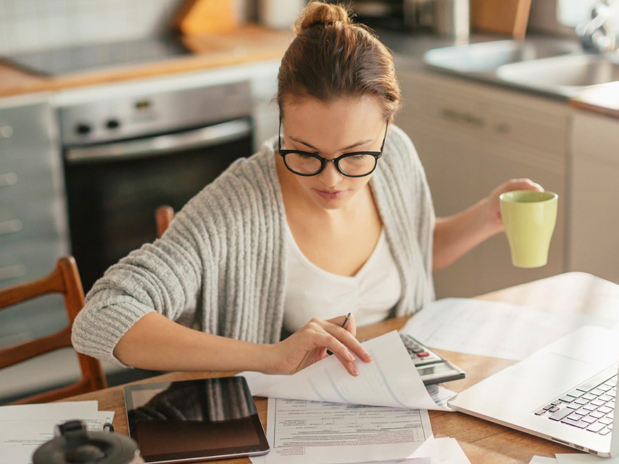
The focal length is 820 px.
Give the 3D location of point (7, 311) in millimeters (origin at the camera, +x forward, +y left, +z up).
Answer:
(2723, 997, -263)

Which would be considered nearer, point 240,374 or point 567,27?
point 240,374

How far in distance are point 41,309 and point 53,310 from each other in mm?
42

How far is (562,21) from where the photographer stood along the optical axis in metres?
3.05

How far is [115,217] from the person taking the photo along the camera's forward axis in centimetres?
283

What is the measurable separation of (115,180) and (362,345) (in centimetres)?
179

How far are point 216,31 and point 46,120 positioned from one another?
995mm

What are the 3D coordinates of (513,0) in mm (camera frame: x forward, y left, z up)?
(3057, -758, 864)

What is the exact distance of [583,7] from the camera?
3.04 metres

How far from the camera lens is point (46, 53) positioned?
3.06 metres

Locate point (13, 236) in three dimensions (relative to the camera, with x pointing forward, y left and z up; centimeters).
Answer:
(267, 96, -2)

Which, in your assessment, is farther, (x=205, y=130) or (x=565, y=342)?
(x=205, y=130)

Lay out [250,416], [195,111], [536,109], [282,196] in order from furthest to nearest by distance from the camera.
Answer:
[195,111], [536,109], [282,196], [250,416]

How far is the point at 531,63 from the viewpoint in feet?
8.68

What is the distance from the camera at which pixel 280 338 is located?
5.04 feet

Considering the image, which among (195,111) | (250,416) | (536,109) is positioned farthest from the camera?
(195,111)

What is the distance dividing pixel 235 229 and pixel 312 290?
0.63 feet

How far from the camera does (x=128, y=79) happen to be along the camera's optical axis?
2709 mm

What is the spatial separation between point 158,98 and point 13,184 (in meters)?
0.54

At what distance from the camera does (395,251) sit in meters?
1.60

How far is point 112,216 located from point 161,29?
0.97 m

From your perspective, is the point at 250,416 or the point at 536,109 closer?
the point at 250,416

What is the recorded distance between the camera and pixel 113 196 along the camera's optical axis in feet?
9.14
